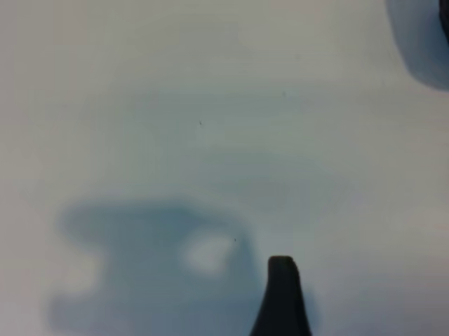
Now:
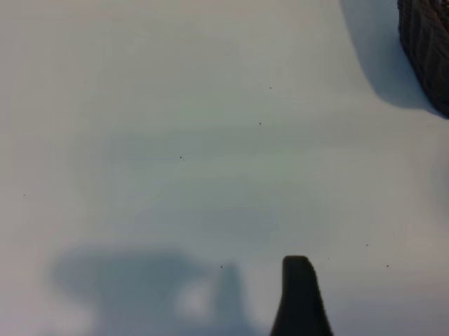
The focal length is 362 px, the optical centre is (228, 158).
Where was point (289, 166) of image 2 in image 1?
[305, 152]
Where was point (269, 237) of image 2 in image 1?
[278, 223]
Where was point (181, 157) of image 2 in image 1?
[195, 134]
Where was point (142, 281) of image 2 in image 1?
[149, 256]
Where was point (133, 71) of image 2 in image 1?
[152, 40]
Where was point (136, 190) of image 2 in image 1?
[148, 164]
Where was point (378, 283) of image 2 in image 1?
[385, 279]
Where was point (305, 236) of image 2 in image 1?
[315, 225]
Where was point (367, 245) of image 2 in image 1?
[378, 239]
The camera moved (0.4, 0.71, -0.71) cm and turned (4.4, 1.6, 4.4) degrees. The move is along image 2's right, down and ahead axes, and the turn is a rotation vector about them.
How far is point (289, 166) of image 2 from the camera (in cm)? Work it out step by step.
Match in image 1: (305, 152)
Lens distortion: small
Corrected for the turn = (305, 152) rotated by (-4.4, -1.6, -4.4) degrees = (295, 174)
Parallax in y = 174 − 166 = 8 px, too small to triangulate
Estimated depth ≈ 31.3 cm
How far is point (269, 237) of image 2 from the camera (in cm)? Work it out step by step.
Match in image 1: (278, 223)
Lens distortion: small
Corrected for the turn = (278, 223) rotated by (-4.4, -1.6, -4.4) degrees = (274, 248)
Parallax in y = 248 − 237 = 11 px
Pixels from centre = 248 − 158 = 90 px
Depth = (focal length × move down − pixels from centre × move ahead) / parallax = (362 × 0.71 − 90 × (-0.71)) / 11 = (257.02 − (-63.9)) / 11 = 320.92 / 11 = 29.2 cm
